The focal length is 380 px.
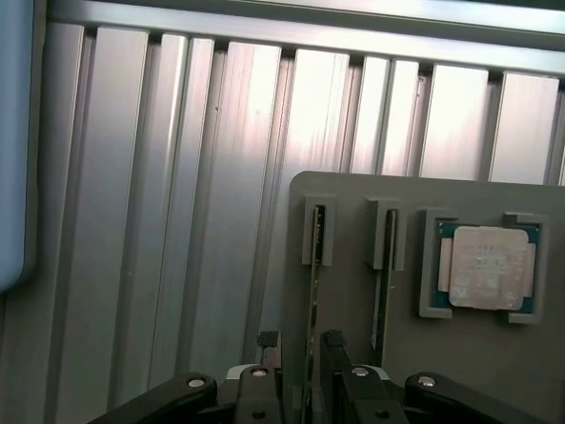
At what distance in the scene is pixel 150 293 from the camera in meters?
0.22

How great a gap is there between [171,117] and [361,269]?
14.2cm

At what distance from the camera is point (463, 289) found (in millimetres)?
195

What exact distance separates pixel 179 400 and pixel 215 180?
0.489ft

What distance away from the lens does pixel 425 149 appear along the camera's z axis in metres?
0.22

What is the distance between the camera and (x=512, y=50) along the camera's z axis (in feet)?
0.71

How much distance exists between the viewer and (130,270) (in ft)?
0.74

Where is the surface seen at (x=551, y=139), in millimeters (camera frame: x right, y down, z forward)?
(154, -42, 214)

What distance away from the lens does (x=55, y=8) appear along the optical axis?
0.23 metres

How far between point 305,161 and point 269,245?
0.175 ft

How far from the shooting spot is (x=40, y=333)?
227 millimetres

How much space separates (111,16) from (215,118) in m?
0.09

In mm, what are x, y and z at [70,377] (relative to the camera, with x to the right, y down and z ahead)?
(-131, 102, 226)

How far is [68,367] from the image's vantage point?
0.743 feet

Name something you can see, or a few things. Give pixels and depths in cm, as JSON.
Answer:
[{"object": "gray holder", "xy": [472, 368], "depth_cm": 20.7}, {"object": "ram", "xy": [312, 273], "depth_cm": 19.0}]

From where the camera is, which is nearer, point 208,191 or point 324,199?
point 324,199

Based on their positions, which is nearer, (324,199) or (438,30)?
(324,199)
